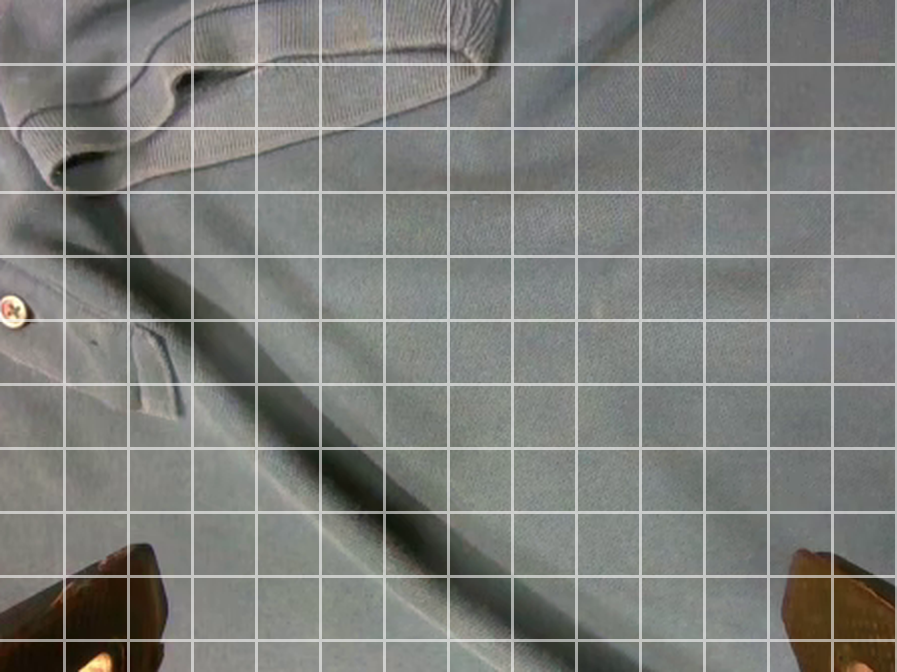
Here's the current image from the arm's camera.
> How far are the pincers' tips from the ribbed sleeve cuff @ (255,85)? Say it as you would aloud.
nineteen centimetres
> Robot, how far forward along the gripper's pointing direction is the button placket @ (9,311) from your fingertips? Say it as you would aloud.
fifteen centimetres
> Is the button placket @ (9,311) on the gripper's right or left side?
left
